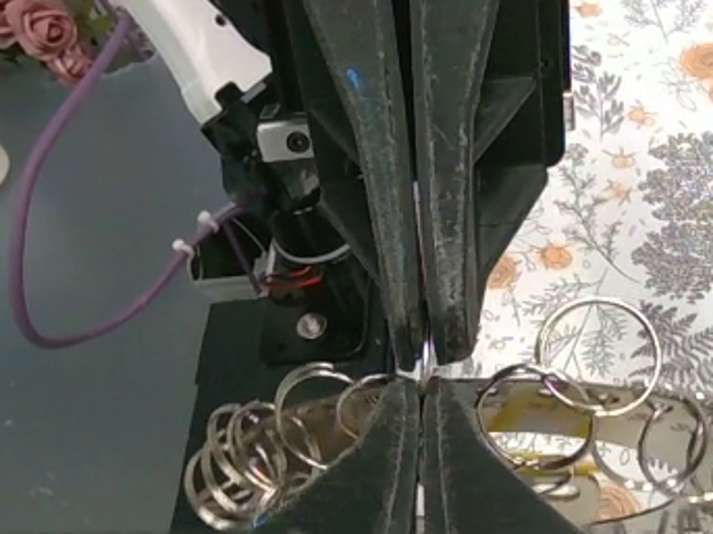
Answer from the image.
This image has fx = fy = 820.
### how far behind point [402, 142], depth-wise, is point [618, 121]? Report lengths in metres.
0.431

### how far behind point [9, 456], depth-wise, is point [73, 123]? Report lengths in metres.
0.216

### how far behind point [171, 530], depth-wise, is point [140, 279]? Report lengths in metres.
0.137

